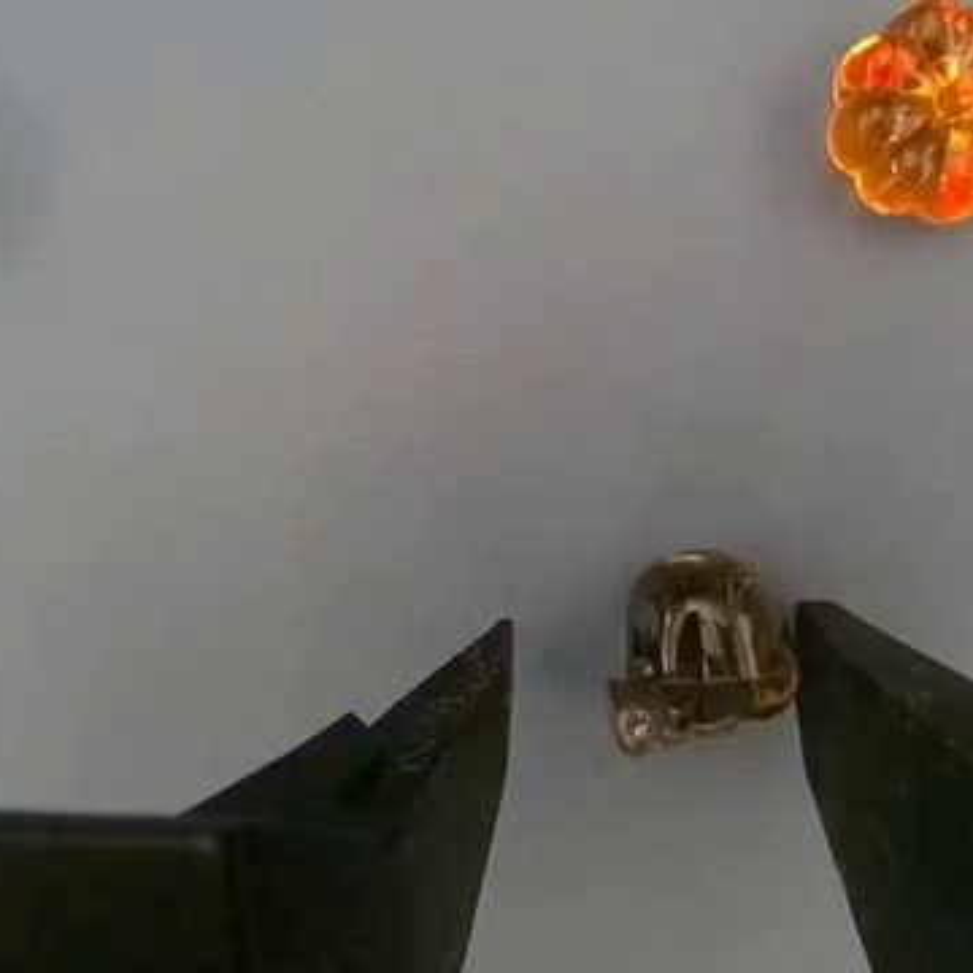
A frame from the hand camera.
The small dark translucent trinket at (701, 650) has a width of 0.8 inches.
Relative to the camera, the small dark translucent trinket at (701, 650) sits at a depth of 3.8 inches.
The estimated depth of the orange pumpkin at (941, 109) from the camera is 3.7 inches.
